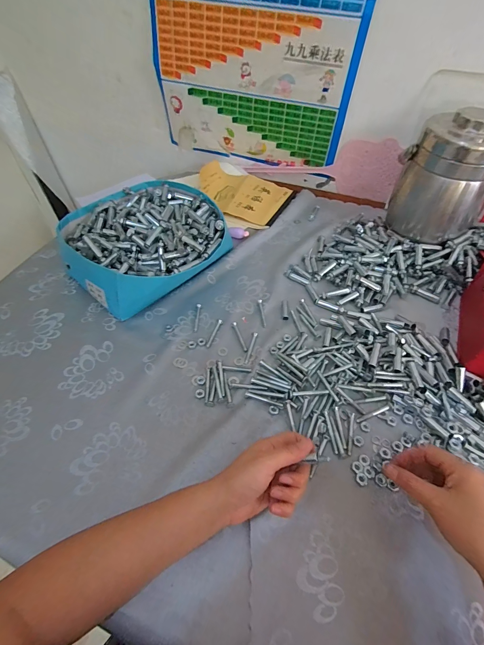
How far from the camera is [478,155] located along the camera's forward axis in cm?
51.2

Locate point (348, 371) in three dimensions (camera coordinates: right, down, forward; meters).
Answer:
(0.158, 0.072, 0.462)

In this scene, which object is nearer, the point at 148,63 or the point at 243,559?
the point at 243,559

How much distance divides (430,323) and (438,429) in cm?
20.2

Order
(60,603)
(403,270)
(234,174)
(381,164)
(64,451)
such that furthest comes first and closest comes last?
(234,174) → (381,164) → (403,270) → (64,451) → (60,603)

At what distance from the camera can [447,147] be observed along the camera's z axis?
532 mm

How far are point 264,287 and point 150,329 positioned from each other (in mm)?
221

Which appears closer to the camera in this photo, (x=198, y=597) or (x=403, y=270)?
(x=198, y=597)

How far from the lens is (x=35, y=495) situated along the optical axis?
36.3 centimetres

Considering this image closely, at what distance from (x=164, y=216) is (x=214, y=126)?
0.375 meters

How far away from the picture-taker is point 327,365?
1.557ft

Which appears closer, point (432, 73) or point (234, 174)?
point (432, 73)

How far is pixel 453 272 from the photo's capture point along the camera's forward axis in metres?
0.585

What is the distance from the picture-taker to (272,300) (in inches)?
22.17

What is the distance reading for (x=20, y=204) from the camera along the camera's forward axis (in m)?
1.234

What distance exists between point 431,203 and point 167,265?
0.505 m

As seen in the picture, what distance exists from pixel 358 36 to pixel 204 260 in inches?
20.46

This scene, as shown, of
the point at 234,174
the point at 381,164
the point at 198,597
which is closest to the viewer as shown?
the point at 198,597

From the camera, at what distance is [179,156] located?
923mm

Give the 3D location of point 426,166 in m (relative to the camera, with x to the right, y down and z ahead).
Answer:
(0.329, -0.280, 0.557)

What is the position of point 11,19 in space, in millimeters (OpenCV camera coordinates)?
(-658, -866, 888)

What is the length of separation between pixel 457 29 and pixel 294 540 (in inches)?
33.03

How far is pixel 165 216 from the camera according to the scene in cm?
59.0
